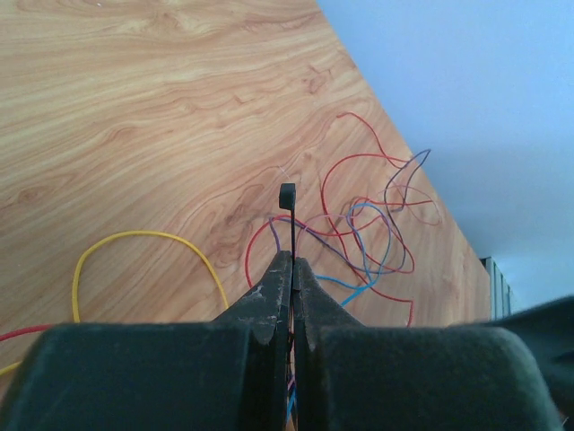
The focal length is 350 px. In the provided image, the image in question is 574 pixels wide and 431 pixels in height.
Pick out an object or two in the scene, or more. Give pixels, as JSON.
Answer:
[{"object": "zip tie", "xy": [287, 196]}]

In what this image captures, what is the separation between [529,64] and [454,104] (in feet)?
0.351

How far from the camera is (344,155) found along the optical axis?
1.267 ft

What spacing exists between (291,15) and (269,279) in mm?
411

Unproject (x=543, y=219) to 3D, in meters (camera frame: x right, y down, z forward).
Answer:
(0.423, 0.001, 0.584)

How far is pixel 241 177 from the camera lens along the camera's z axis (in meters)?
0.256

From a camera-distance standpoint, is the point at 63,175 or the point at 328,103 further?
the point at 328,103

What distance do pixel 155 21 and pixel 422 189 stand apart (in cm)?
41.5

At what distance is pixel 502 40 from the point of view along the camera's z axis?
19.18 inches

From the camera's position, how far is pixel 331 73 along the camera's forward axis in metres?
0.445

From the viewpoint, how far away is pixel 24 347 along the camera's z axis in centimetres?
13.4

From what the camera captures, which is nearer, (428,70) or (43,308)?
(43,308)

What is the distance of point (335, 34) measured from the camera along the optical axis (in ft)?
1.678

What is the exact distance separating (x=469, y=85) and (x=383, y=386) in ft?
1.983

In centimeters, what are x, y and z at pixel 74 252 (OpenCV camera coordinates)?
(-10.0, 1.6, 15.9)

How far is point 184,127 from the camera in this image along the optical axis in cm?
23.5

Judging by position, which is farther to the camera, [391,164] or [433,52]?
[433,52]

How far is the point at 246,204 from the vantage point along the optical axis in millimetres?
250
